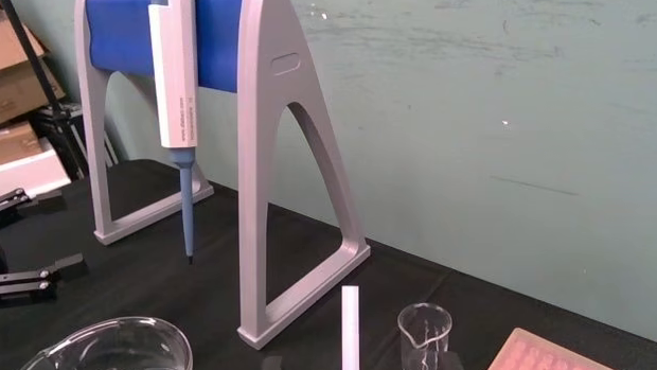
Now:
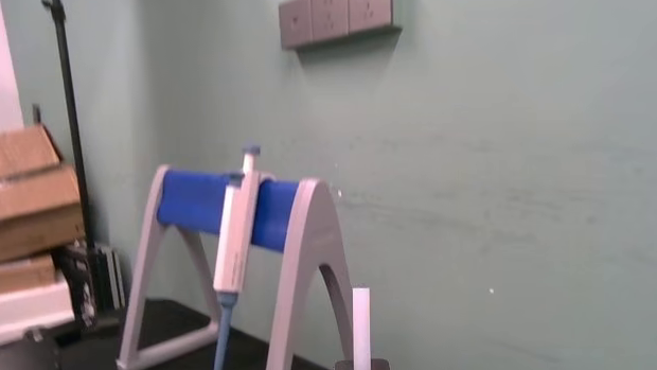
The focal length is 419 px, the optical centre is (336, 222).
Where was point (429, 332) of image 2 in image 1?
[433, 173]
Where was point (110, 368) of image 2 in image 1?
[90, 238]
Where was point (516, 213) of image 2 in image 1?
[542, 21]
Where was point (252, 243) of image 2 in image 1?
[200, 83]
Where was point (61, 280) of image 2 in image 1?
[48, 148]
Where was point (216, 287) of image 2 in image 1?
[165, 144]
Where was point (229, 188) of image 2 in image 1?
[153, 6]
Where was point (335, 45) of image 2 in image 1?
out of view
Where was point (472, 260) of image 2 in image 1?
[483, 87]
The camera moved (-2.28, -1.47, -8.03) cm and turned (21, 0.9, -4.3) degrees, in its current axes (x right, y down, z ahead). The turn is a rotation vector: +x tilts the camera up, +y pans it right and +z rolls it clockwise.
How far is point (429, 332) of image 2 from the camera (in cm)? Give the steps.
Match in image 1: (433, 173)
Lens distortion: small
Without the rotation = (433, 173) rotated by (-21, -0.9, 4.3) degrees = (426, 336)
Disparity in y = 336 - 332 = 4 px, too small to triangulate
Depth ≈ 77.1 cm
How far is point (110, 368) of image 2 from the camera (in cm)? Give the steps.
Match in image 1: (90, 238)
Lens distortion: small
Without the rotation = (90, 238) rotated by (-21, -0.9, 4.3) degrees = (55, 381)
Disparity in x = 55 - 110 = -55 px
Pixels from centre = 55 - 336 = -281 px
Depth = (focal length · move right - pixels from centre · move ahead) / disparity = (419 · (-2.28) - (-281) · (-8.03)) / (-55) = (-955.32 - 2256.43) / (-55) = -3211.75 / (-55) = 58.4 cm
